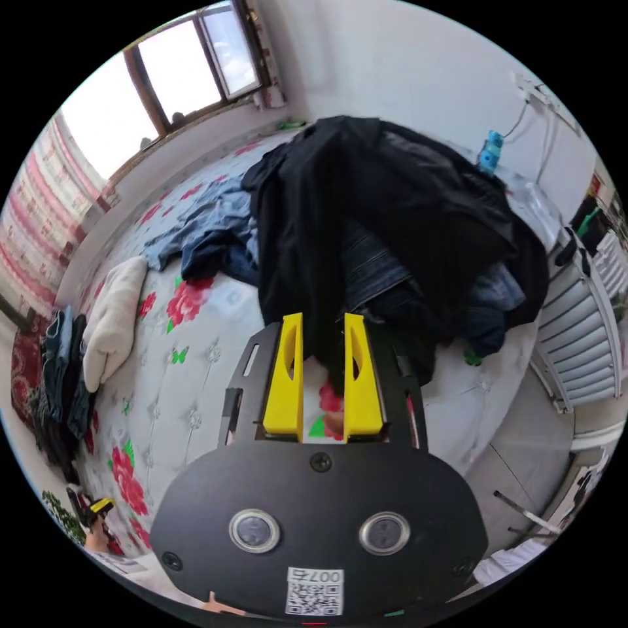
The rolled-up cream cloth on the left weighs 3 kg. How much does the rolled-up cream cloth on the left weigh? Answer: The rolled-up cream cloth weighs 3 kg.
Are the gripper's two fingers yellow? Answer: Yes, both of the gripper's fingers are yellow.
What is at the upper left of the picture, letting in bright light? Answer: A window
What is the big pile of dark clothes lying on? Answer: A bed with a floral cover
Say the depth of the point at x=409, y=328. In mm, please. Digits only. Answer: 200
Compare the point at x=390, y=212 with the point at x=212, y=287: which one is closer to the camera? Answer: point at x=390, y=212
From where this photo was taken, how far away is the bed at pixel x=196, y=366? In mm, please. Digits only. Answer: 259
